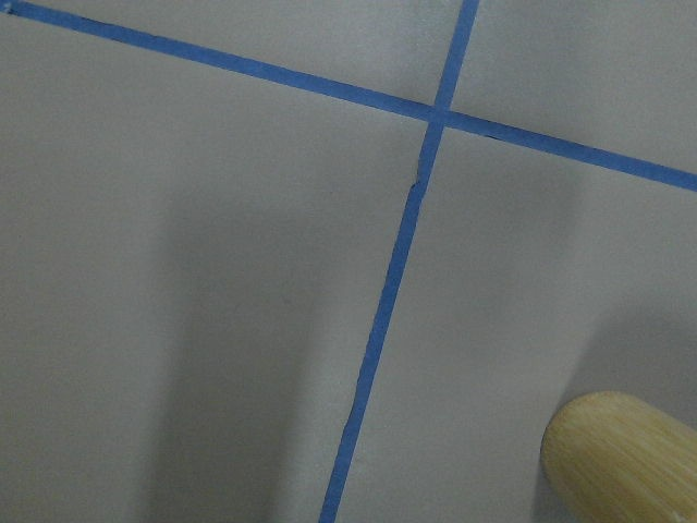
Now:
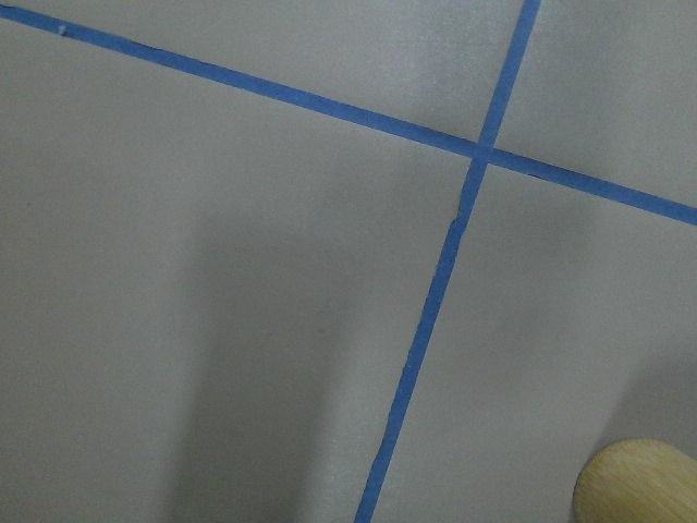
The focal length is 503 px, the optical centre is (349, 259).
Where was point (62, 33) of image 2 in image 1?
[8, 11]
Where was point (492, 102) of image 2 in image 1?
[446, 65]
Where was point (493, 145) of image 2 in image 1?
[449, 108]
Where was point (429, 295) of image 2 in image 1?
[392, 261]
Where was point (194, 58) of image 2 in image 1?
[144, 31]
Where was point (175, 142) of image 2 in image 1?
[130, 117]
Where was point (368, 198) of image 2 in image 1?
[327, 167]
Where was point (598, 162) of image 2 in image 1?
[553, 121]
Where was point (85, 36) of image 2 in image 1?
[32, 13]
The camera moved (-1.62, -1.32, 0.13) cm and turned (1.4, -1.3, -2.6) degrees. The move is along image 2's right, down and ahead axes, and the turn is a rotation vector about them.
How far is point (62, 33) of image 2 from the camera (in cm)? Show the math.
Same point in image 1: (8, 11)
Lens distortion: small
Without the rotation = (8, 11) rotated by (-1.4, 1.3, 2.6) degrees = (39, 15)
Disparity in x = 39 - 62 = -23 px
Pixels from centre = 39 - 349 = -310 px
Depth = (focal length * move right - pixels from centre * move ahead) / disparity = (503 * (-1.62) - (-310) * 0.13) / (-23) = (-814.86 - (-40.3)) / (-23) = -774.56 / (-23) = 33.7 cm
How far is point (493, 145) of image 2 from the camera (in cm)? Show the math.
Same point in image 1: (449, 108)
Lens distortion: small
Without the rotation = (449, 108) rotated by (-1.4, 1.3, 2.6) degrees = (467, 126)
Disparity in x = 467 - 493 = -26 px
Pixels from centre = 467 - 349 = 118 px
Depth = (focal length * move right - pixels from centre * move ahead) / disparity = (503 * (-1.62) - 118 * 0.13) / (-26) = (-814.86 - 15.34) / (-26) = -830.2 / (-26) = 31.9 cm
